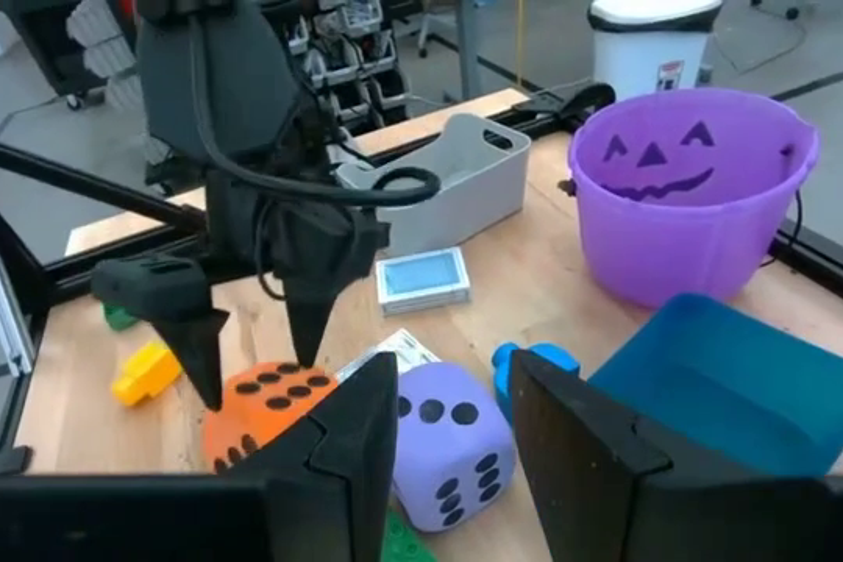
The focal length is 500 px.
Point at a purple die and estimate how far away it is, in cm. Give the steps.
Location: (453, 469)
Edge pixels: (454, 364), (454, 525)
Apparent span = 525 - 364 = 161 px
True span ≈ 10.4 cm
Depth = focal length * true span / apparent span = 500 * 10.4 / 161 = 32.3 cm
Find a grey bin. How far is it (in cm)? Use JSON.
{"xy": [433, 224], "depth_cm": 52.6}
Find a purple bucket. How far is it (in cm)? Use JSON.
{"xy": [692, 158], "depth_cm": 48.2}
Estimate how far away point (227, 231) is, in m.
0.29
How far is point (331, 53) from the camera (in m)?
2.13
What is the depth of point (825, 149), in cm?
202.8
